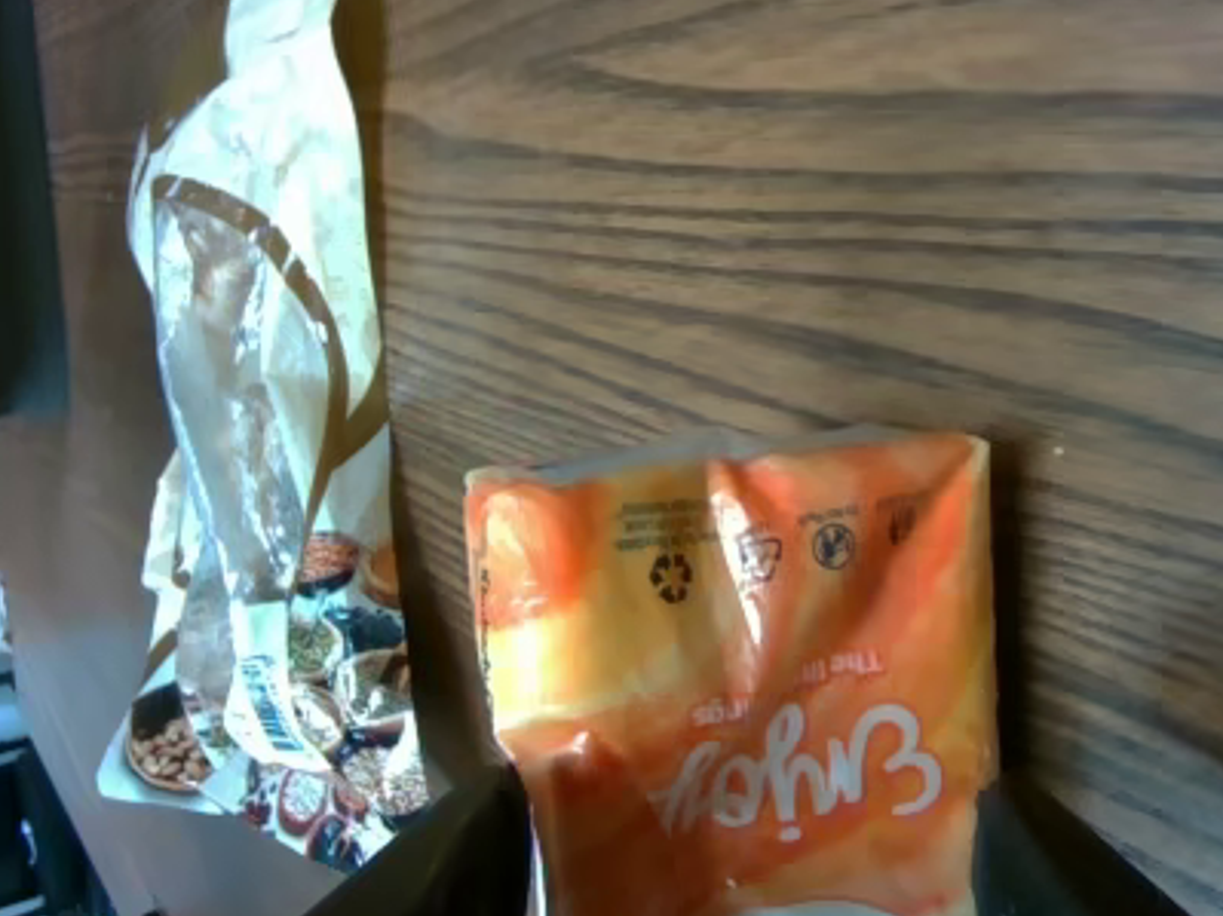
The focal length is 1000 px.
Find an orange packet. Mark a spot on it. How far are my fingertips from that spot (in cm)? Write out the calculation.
Where the fingertips would meet: pixel (759, 820), depth ≈ 9.5 cm
Orange packet: pixel (731, 592), depth ≈ 9.4 cm
Ahead = object depth - fingertip depth = 9.4 - 9.5 = -0.1 cm
Right of the fingertips ≈ -0.3 cm
Down from the fingertips ≈ -2.2 cm
Distance = √(ahead² + right² + down²) = √((-0.1)² + (-0.3)² + (-2.2)²) = 2.2 cm
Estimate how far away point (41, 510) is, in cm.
58.8
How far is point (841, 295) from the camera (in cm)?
12.8
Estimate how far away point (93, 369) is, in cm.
44.3
